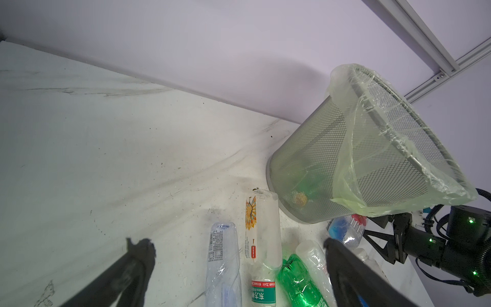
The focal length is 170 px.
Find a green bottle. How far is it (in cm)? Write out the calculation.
Position in the image: (294, 278)
Opposite edges: (286, 294), (311, 279)
Apparent size = sqrt((311 - 286)**2 + (294 - 279)**2) = 29 px
Physical size ~ 5.3 cm
Distance from the camera = focal length * physical size / apparent size = 170 * 5.3 / 29 = 31.1 cm
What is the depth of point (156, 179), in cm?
33.5
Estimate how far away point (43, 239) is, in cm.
23.1
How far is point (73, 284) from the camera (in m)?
0.223
